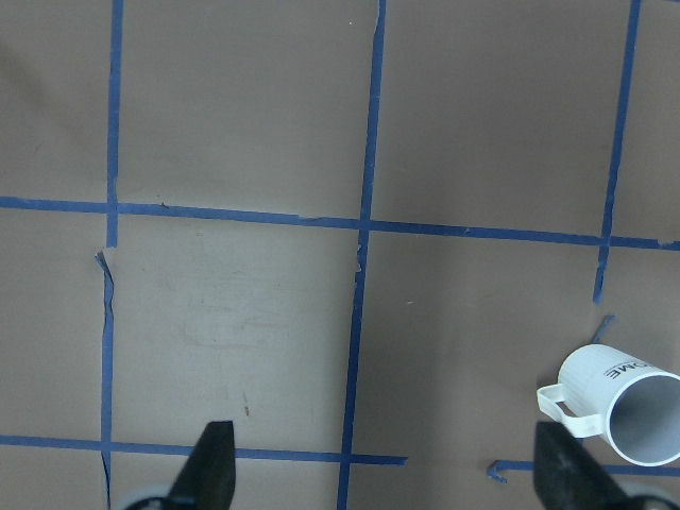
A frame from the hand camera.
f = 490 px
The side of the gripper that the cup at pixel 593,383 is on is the right.
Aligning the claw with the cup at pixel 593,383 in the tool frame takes 20.9 centimetres to the right and 8.7 centimetres down.
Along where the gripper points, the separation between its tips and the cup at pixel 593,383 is 27.3 centimetres.
